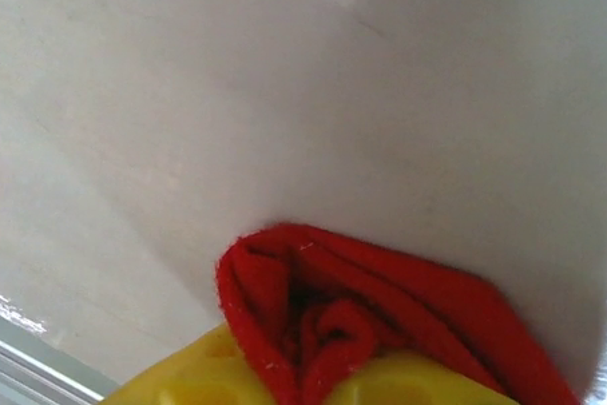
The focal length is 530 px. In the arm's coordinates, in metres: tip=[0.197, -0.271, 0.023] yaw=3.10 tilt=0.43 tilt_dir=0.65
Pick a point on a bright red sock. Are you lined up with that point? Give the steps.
Bright red sock: at (397, 314)
Where the gripper would land: (313, 311)
Error right in the image ≈ 0.015 m
Error up in the image ≈ 0.018 m
Image right, in the arm's axes = (cos(yaw), sin(yaw)) = (cos(3.10), sin(3.10)) = (-0.999, 0.042)
Image up, in the arm's axes = (-sin(yaw), cos(yaw)) = (-0.042, -0.999)
Move = error right * image right + error up * image up = 0.015 * (-0.999, 0.042) + 0.018 * (-0.042, -0.999) = (-0.016, -0.017) m
Goal = tip + move = (0.197, -0.271) + (-0.016, -0.017) = (0.181, -0.288) m
Length of the move = sqrt((-0.016)^2 + (-0.017)^2) = 0.023 m
Lined up (within 0.02 m)? 0.023 >= 0.02, so no
